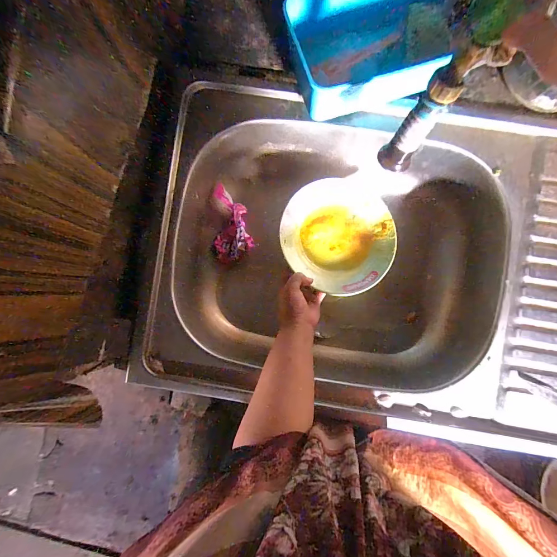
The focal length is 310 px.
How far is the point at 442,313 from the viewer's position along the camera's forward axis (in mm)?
580

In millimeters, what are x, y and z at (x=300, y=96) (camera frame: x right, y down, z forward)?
(34, -282, 484)

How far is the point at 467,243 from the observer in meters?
0.548

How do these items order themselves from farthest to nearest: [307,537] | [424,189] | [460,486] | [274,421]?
[424,189], [274,421], [460,486], [307,537]

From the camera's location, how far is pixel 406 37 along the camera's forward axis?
0.460 m

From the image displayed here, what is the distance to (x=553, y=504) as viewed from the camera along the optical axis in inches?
21.15

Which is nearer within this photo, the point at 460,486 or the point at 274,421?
the point at 460,486

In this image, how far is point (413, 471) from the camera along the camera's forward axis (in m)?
0.377

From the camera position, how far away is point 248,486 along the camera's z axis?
27.6cm

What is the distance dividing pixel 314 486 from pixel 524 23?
0.376 meters

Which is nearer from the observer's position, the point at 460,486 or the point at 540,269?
the point at 460,486

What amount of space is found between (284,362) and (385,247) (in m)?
0.267

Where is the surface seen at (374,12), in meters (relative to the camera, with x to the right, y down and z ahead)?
(0.137, -0.380, 0.445)

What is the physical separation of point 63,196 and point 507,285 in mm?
611

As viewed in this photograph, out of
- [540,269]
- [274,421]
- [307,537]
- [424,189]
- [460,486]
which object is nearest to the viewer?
[307,537]

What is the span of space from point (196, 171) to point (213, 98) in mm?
113

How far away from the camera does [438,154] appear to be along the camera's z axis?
0.541 metres

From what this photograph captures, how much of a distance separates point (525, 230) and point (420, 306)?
0.212 meters

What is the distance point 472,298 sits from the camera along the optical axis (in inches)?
21.24

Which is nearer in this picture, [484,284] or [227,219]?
[484,284]

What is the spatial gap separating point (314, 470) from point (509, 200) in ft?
1.585

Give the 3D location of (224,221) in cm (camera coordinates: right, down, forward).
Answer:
(-10.6, -11.1, 61.0)

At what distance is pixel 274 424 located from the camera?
0.408m
